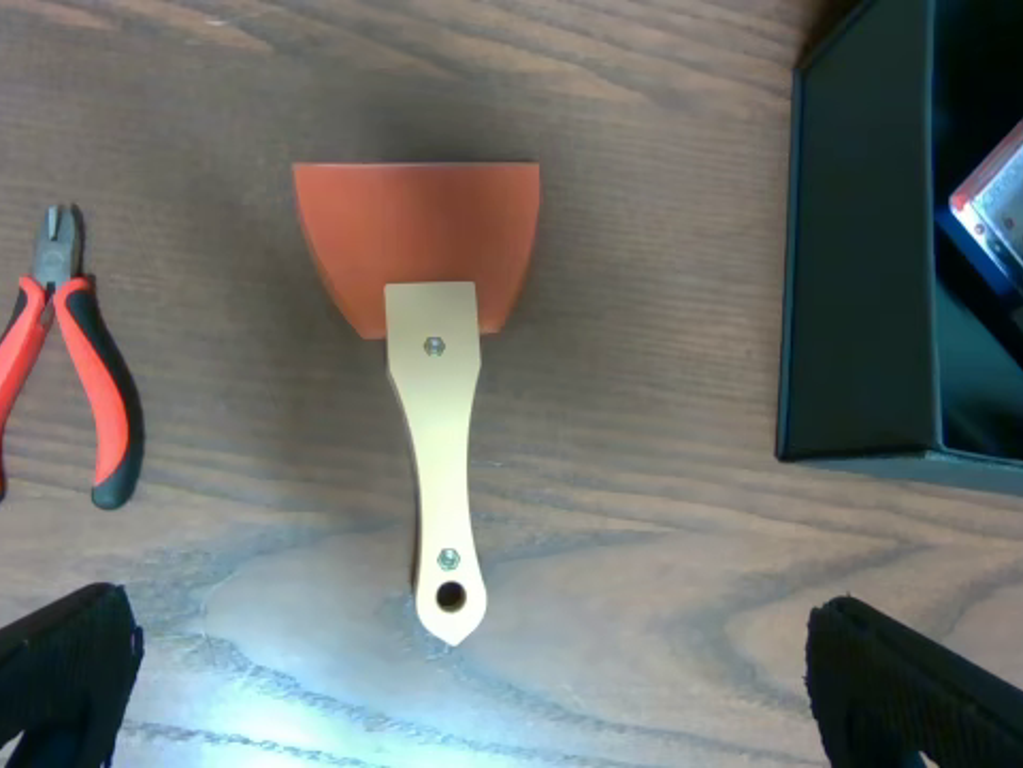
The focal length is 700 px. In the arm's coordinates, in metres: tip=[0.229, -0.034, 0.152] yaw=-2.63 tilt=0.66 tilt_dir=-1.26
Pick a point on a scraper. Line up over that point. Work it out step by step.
Scraper: pixel (425, 254)
Where the gripper would land: (402, 557)
Offset right in the picture ≈ 0.004 m
Offset up in the picture ≈ 0.112 m
Picture right, in the arm's axes = (cos(yaw), sin(yaw)) = (cos(-2.63), sin(-2.63)) = (-0.872, -0.490)
Picture up, in the arm's axes = (-sin(yaw), cos(yaw)) = (0.490, -0.872)
Move = offset right × picture right + offset up × picture up = 0.004 × (-0.872, -0.490) + 0.112 × (0.490, -0.872) = (0.051, -0.100) m
Goal = tip + move = (0.229, -0.034) + (0.051, -0.100) = (0.280, -0.134) m
Length of the move = √(0.051² + (-0.100)²) = 0.112 m
Lined up to begin with (within 0.02 m)? 0.112 ≥ 0.02, so no
